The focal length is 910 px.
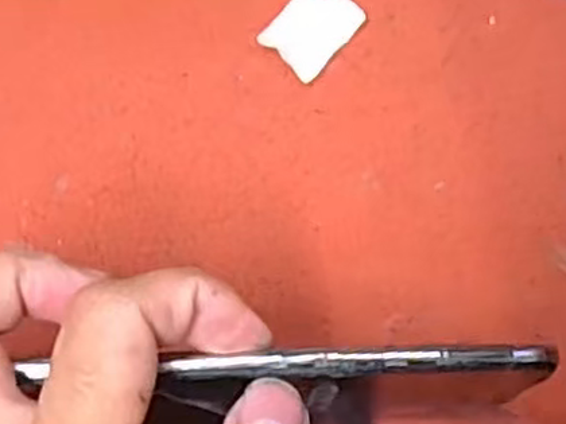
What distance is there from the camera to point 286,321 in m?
0.29

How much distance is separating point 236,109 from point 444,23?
77mm

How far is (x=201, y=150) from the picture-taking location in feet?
0.98

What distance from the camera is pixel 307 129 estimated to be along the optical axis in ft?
0.99

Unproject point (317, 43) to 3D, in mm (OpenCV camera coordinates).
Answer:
(12, -56, 302)

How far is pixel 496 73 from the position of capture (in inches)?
12.20

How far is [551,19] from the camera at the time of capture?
31.3cm

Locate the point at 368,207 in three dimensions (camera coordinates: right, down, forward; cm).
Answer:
(2.8, -0.1, 30.0)

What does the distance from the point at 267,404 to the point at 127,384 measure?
0.115 feet

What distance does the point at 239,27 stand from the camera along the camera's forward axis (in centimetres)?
30.7

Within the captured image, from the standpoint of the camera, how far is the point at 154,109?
0.985 ft

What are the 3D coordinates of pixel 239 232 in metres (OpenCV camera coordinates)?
(-0.014, 0.007, 0.296)

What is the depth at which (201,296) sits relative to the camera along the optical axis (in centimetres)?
21.0

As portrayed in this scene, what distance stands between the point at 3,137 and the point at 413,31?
139 millimetres

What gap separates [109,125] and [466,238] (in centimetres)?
12.3

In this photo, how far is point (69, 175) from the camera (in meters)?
0.29

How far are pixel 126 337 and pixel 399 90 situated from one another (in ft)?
0.49
